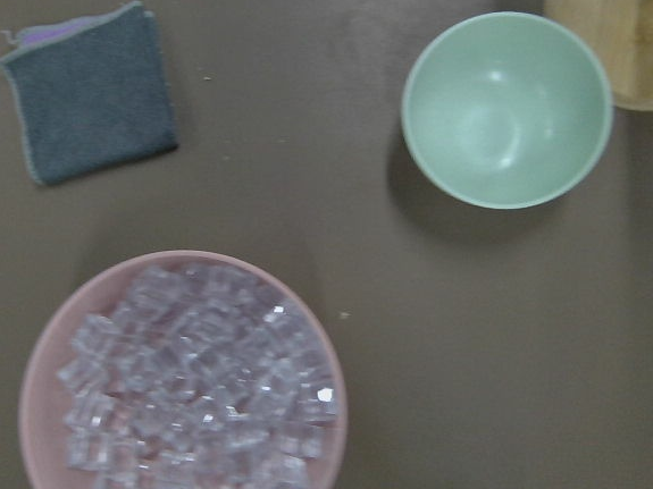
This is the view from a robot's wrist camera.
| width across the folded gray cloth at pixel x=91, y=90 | 0.128 meters |
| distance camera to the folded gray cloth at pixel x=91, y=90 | 0.431 meters |
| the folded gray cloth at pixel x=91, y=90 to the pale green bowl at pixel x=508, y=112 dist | 0.331 meters |
